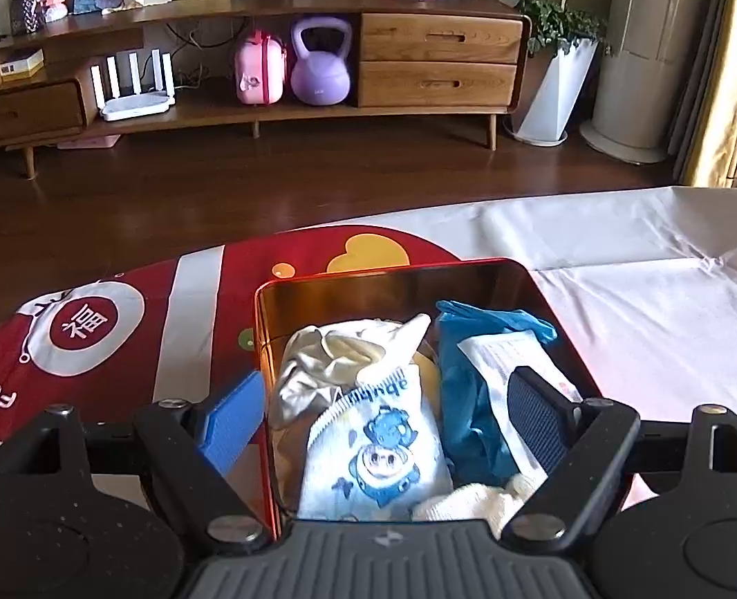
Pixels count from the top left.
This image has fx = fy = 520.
Estimate the distance that separates the point at [199, 86] and the point at [623, 66]. In meters, please. Number only. -> 1.4
What's the z-distance of the point at [523, 2] from the camera (meters)? Number only. -> 1.4
Say the depth of the point at [637, 193]. In meters, please. Number only. -> 0.5
How much distance separates the camera from the point at [623, 66] (meters)? Number only. -> 1.5
Tell me by how much the point at [390, 71] is farther from the camera than the point at [240, 302]. In meters, please. Number only. -> 1.0
What's the z-distance of the point at [199, 86] from the camera (meters)? Number only. -> 1.6
Straight-line distance, the point at [523, 2] to the point at [390, 71] (meters)? Number only. -> 0.5
